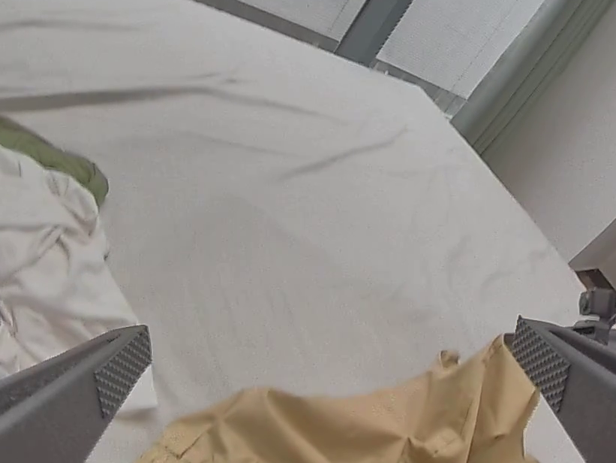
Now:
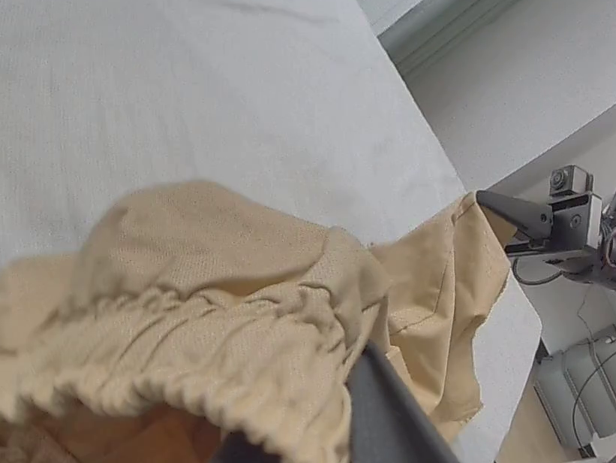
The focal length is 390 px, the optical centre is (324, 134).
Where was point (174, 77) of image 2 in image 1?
[271, 257]
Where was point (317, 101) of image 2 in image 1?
[390, 230]
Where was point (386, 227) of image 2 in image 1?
[460, 334]
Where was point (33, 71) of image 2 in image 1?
[178, 285]
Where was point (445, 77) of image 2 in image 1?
[531, 136]
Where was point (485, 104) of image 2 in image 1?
[576, 153]
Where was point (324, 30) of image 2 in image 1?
[394, 148]
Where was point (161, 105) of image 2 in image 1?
[265, 283]
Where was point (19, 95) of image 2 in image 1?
[174, 304]
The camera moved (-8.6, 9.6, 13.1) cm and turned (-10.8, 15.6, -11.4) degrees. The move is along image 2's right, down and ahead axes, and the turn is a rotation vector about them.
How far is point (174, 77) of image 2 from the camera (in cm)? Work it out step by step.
In image 1: (271, 257)
Lens distortion: too large to triangulate
Depth ≈ 36.5 cm
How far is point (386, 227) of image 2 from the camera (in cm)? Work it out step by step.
In image 1: (460, 334)
Lens distortion: too large to triangulate
Depth ≈ 53.7 cm
